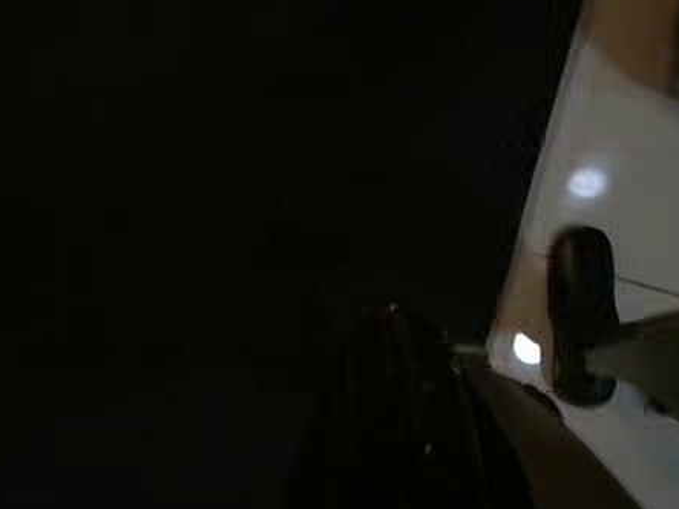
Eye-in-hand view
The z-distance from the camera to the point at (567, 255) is 600 millimetres.
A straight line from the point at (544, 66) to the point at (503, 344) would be 274 millimetres long.
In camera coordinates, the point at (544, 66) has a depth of 608 millimetres.
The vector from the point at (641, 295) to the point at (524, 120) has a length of 210 millimetres.
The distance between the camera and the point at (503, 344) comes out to 610 millimetres.
